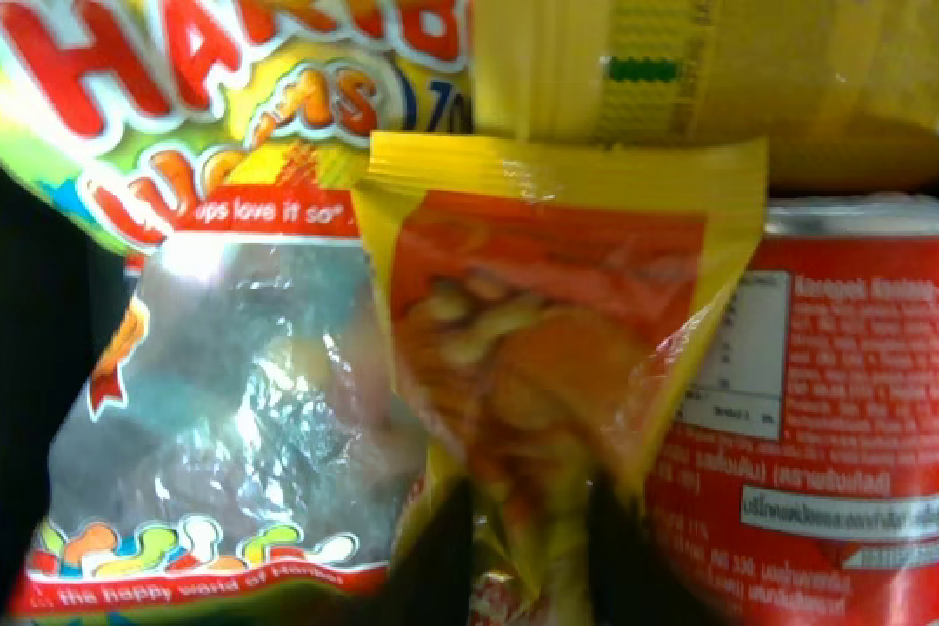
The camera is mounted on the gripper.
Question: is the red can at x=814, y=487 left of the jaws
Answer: no

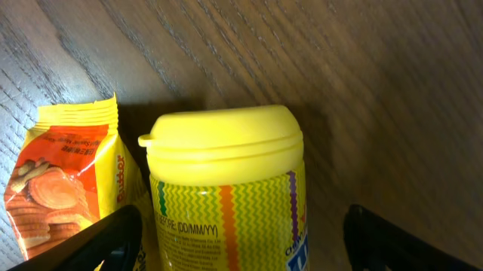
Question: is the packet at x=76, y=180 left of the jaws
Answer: yes

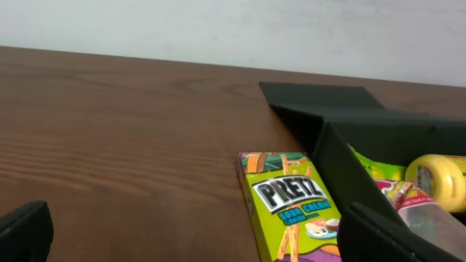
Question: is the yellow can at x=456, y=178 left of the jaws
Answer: no

